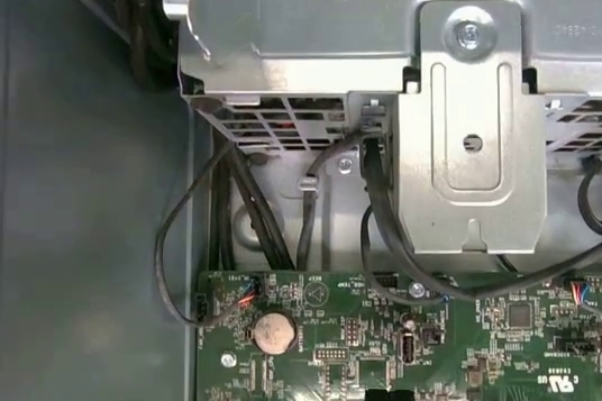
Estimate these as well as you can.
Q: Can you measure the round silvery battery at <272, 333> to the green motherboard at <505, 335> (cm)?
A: About 11.6 cm apart.
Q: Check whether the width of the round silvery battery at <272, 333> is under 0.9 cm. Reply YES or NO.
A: NO.
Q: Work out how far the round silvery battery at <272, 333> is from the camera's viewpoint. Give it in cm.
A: Around 21.7 cm.
